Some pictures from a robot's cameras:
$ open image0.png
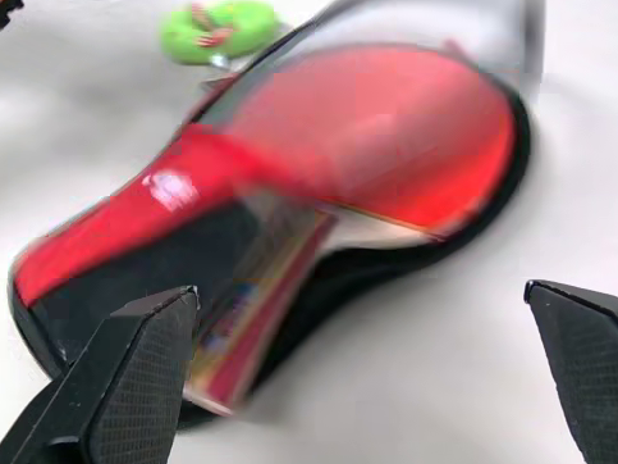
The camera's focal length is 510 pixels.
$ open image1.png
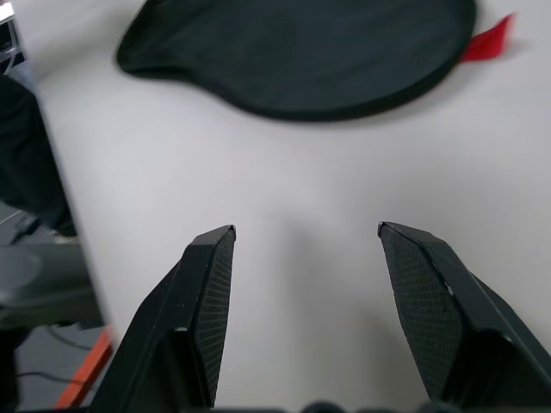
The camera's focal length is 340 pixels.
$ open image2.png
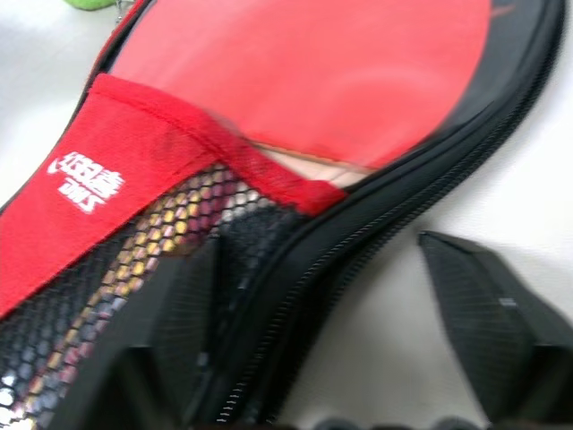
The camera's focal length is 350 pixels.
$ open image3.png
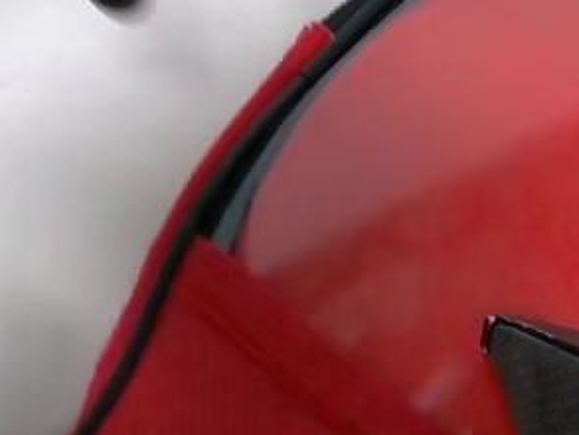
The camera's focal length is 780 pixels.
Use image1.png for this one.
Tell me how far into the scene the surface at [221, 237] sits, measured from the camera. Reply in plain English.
Its depth is about 8.6 centimeters.
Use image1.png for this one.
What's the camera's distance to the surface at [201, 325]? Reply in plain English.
Roughly 6.5 centimeters.
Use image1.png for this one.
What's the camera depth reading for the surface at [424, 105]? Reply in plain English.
About 18.0 centimeters from the camera.
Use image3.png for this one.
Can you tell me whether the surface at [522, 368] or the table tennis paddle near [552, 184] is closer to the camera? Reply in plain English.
The nearer one is the surface at [522, 368].
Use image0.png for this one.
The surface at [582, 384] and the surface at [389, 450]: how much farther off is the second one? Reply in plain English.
It's 9.5 centimeters farther away.
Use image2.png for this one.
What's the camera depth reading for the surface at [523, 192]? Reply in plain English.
Approximately 10.5 centimeters.
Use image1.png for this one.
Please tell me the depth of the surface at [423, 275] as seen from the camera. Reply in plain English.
7.4 centimeters from the camera.
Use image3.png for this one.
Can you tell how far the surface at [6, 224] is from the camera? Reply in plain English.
14.1 centimeters or so.
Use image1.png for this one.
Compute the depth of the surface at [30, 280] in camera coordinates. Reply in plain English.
39.6 centimeters, roughly.
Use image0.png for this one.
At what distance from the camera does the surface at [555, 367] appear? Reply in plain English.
9.3 centimeters.
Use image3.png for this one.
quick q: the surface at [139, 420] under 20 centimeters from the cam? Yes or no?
Yes
